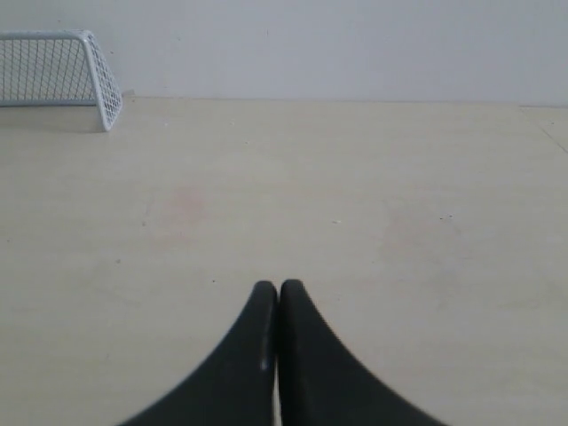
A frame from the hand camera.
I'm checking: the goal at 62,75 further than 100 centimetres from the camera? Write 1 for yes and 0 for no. 0
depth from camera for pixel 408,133 I'd estimate 59.6 centimetres.
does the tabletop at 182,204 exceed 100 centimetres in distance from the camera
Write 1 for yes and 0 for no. 0
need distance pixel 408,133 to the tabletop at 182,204 Around 32.4 centimetres.
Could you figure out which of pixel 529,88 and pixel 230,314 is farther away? Pixel 529,88 is further away.
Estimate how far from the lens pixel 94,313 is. It's roughly 33.3 centimetres from the lens.
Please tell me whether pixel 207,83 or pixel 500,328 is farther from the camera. My answer is pixel 207,83.
